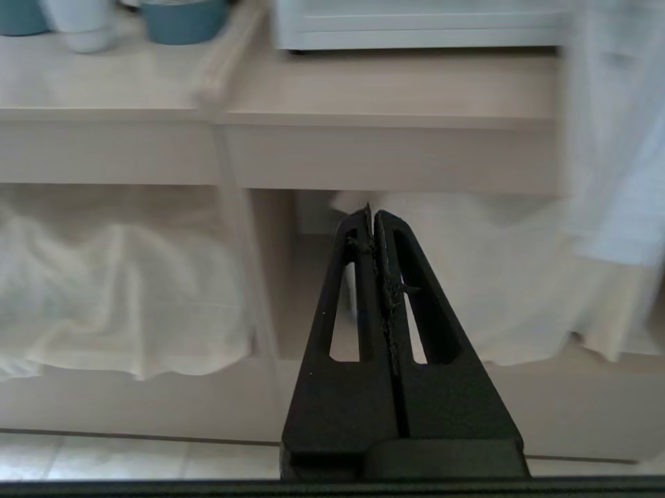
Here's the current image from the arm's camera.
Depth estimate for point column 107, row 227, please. about 75.9cm
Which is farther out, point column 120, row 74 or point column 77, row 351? point column 77, row 351
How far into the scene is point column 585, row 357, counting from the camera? about 80.1cm
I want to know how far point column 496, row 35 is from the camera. about 52.7cm
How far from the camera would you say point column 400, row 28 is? about 52.3cm
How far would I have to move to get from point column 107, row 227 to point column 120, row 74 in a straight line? about 31.1cm
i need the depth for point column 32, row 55 about 58.4cm
